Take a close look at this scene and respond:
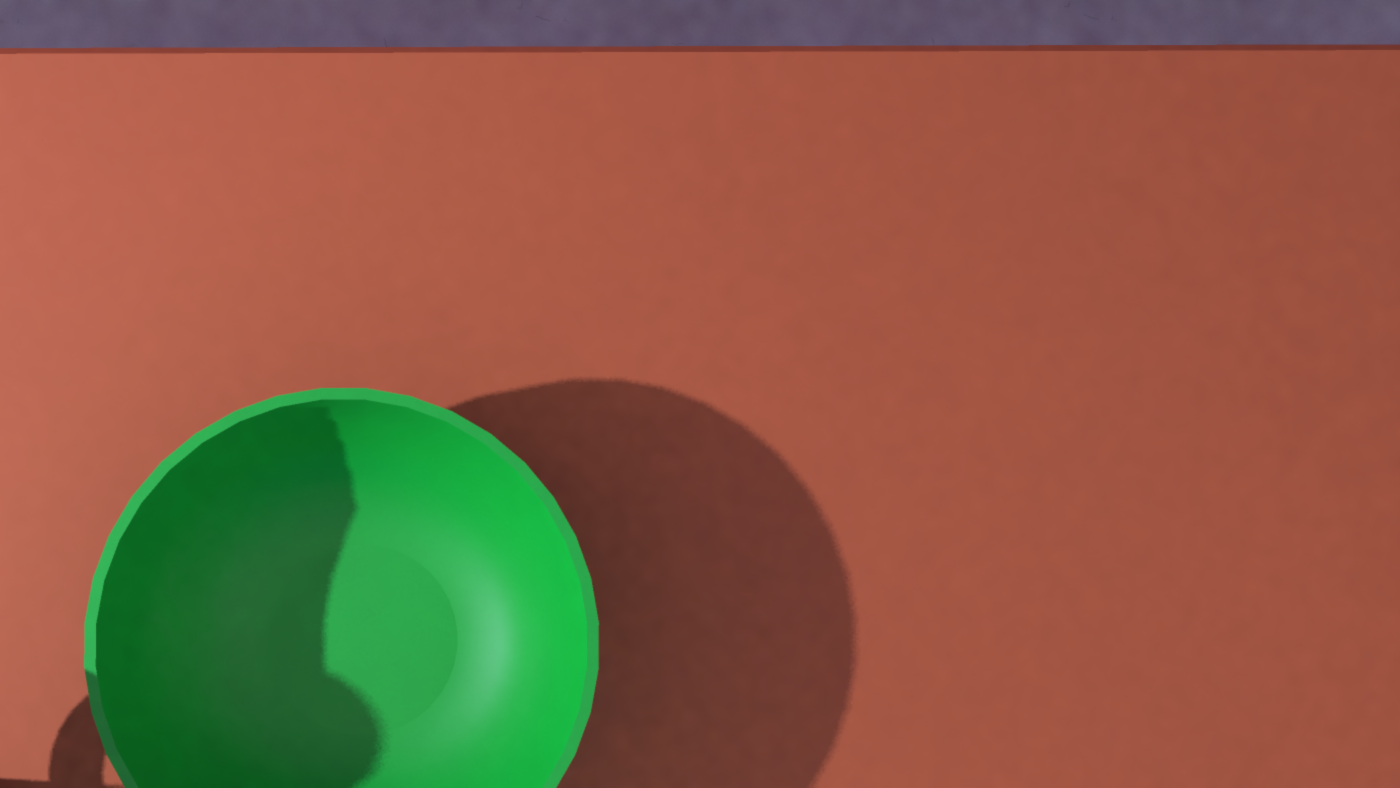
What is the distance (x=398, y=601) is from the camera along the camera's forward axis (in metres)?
0.798

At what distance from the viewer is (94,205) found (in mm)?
808

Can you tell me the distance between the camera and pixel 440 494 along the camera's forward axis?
2.595 feet

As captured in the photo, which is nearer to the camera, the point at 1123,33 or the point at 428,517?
the point at 428,517

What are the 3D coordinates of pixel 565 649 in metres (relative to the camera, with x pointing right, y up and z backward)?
(-0.036, -0.068, -0.774)

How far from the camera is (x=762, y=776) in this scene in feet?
2.620

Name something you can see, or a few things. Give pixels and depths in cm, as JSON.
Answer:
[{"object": "bowl", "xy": [341, 607], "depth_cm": 79.7}]

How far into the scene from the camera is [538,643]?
2.574ft

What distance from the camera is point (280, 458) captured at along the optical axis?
0.783 metres

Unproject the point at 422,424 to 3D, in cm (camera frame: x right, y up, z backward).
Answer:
(-7.3, -0.8, -76.8)

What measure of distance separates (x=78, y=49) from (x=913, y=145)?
23.5cm

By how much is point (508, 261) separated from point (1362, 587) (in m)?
0.252

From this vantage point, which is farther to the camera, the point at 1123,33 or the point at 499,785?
the point at 1123,33

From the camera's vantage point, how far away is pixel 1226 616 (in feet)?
2.626

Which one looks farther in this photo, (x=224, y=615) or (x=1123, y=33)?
(x=1123, y=33)

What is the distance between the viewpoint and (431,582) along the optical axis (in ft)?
2.617

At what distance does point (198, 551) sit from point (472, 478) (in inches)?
3.04

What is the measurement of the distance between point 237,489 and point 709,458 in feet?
0.424
